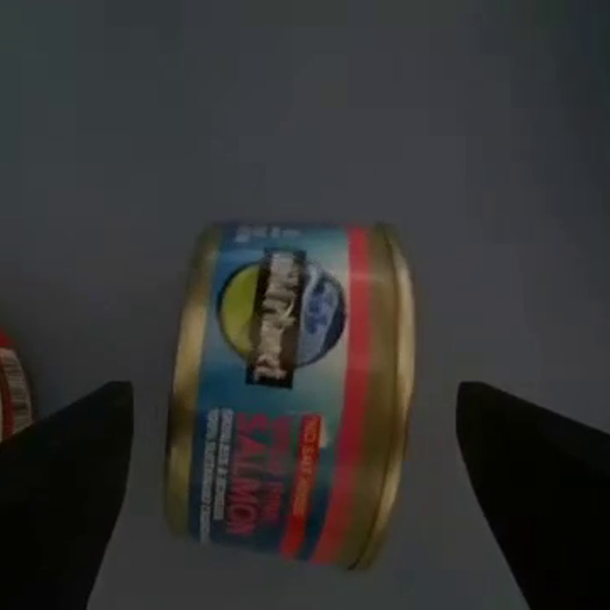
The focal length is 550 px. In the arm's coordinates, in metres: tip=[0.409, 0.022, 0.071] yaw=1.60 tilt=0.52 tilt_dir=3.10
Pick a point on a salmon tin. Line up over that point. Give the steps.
Salmon tin: pixel (288, 390)
Spot straight below the gripper: (297, 402)
Error right in the image ~ -0.003 m
Error up in the image ~ 0.002 m
Image right, in the arm's axes = (cos(yaw), sin(yaw)) = (cos(1.60), sin(1.60)) = (-0.029, 1.000)
Image up, in the arm's axes = (-sin(yaw), cos(yaw)) = (-1.000, -0.029)
Move = error right * image right + error up * image up = -0.003 * (-0.029, 1.000) + 0.002 * (-1.000, -0.029) = (-0.002, -0.003) m
New position = tip + move = (0.409, 0.022) + (-0.002, -0.003) = (0.407, 0.019) m
Length of the move = sqrt((-0.002)**2 + (-0.003)**2) = 0.004 m
Lined up already (within 0.02 m)? 0.004 < 0.02, so yes
